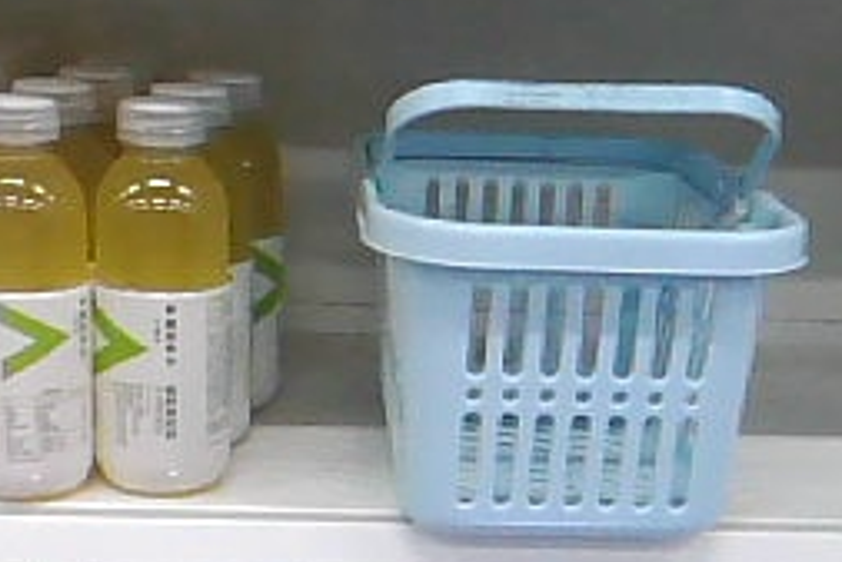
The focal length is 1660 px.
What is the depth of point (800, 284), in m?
1.13
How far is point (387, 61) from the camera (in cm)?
107.8
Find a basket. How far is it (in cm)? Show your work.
Location: (570, 277)
Edges: (574, 533), (583, 84)
Apparent span = sqrt((583 - 574)^2 + (533 - 84)^2) = 449 px
True span ≈ 20.3 cm
Depth = focal length * true span / apparent span = 1660 * 20.3 / 449 = 75.1 cm
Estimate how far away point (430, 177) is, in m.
0.95
